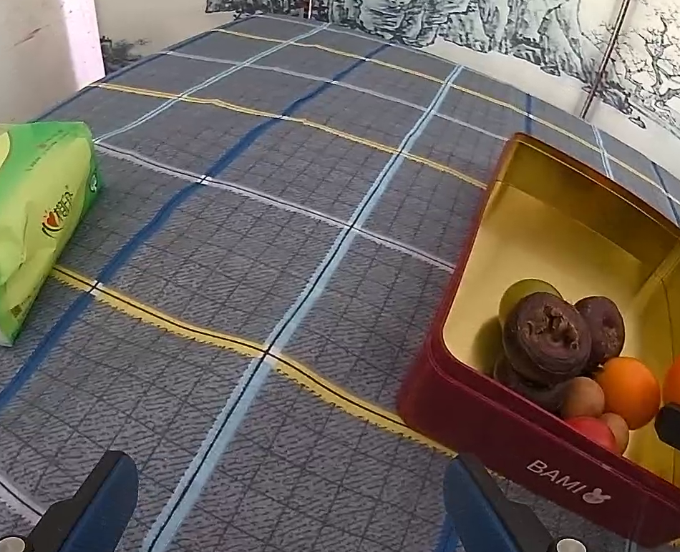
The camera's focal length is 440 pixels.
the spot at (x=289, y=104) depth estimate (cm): 37.4
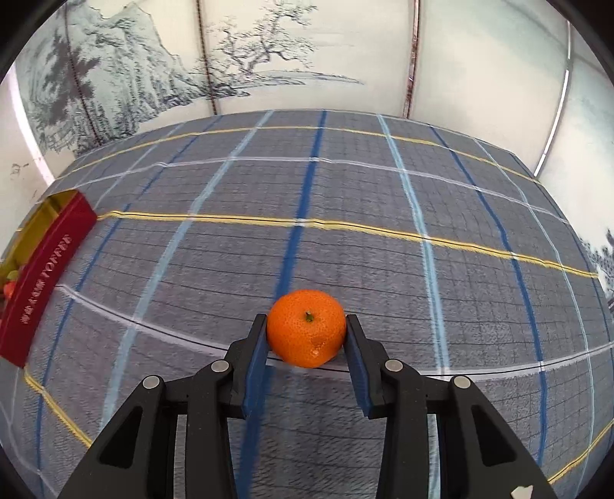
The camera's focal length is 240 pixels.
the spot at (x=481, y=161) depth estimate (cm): 28.1
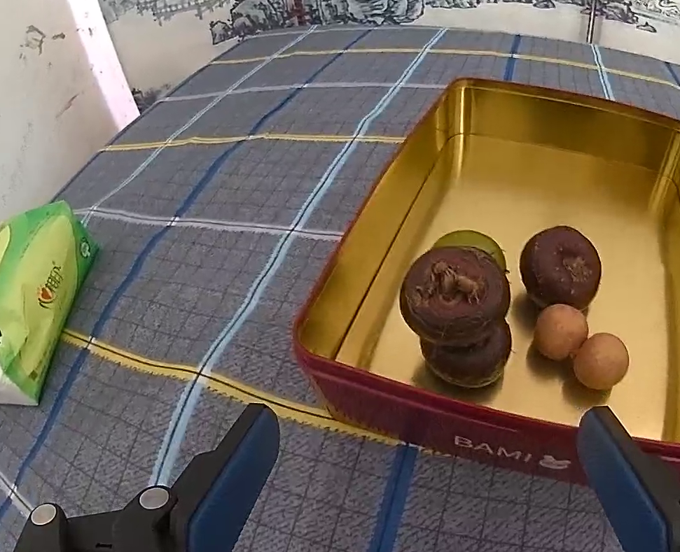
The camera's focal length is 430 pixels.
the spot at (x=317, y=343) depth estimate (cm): 17.4
